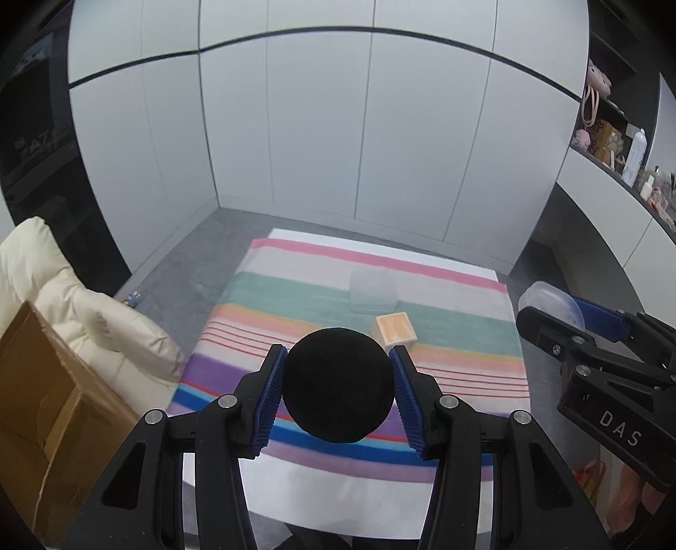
camera range to the small orange box near (396, 328) (centimeters): 36.9
the striped cloth near (444, 339) to the small orange box near (396, 328) dist (centimeters): 10.8
distance camera to the spot at pixel (214, 161) (centimeters): 129.2
farther target (the frosted box near (373, 291), the black ball near (338, 385)): frosted box
the spot at pixel (346, 127)–the black ball near (338, 385) distance (centimeters): 114.1
